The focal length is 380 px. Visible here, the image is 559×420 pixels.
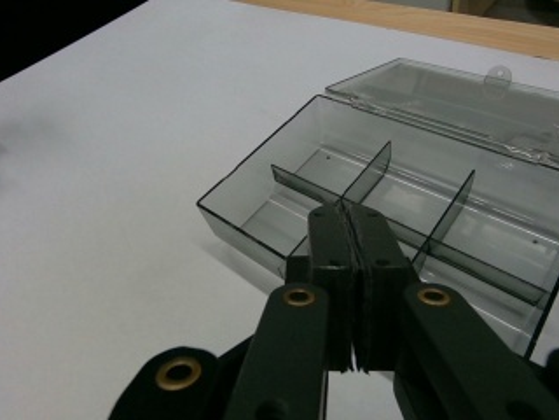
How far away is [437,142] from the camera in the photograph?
0.753 feet

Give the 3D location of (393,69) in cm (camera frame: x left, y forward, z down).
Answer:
(-10.6, 34.2, -13.0)

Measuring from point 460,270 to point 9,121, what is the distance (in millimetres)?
493

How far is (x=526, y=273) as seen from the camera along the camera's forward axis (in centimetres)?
20.0

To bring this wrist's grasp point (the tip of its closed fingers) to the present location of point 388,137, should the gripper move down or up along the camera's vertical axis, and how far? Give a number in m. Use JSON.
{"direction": "up", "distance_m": 0.056}

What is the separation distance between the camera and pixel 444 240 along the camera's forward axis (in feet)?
0.735

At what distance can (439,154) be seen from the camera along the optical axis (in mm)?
235

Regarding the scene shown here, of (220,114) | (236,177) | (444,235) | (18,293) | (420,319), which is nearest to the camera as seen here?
(420,319)

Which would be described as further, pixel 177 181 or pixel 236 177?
pixel 177 181

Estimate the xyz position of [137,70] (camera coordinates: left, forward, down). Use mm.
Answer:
(169, 467, -166)

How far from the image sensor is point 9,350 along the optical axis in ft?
0.816

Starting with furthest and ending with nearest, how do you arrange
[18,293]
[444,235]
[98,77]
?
[98,77] > [18,293] > [444,235]

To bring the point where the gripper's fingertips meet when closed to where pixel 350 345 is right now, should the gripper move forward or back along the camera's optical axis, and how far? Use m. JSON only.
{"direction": "back", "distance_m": 0.032}

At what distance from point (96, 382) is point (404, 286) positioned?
21.1cm

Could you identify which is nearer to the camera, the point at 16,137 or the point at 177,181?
the point at 177,181

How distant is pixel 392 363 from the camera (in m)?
0.077

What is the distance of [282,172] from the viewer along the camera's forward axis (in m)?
0.262

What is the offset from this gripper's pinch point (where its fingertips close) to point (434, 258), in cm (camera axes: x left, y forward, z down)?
(-7.3, 10.4, 2.2)

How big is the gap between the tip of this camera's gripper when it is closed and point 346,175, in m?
0.172

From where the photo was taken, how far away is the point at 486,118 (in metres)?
0.280

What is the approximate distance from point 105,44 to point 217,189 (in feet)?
1.396

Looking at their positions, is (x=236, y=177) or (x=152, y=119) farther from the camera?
(x=152, y=119)

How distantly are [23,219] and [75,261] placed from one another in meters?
0.085

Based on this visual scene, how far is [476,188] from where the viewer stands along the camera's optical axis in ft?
0.763

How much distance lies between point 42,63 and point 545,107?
1.987 ft

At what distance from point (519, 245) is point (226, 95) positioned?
0.968 ft

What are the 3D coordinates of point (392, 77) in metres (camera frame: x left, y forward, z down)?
(-0.101, 0.331, -0.118)
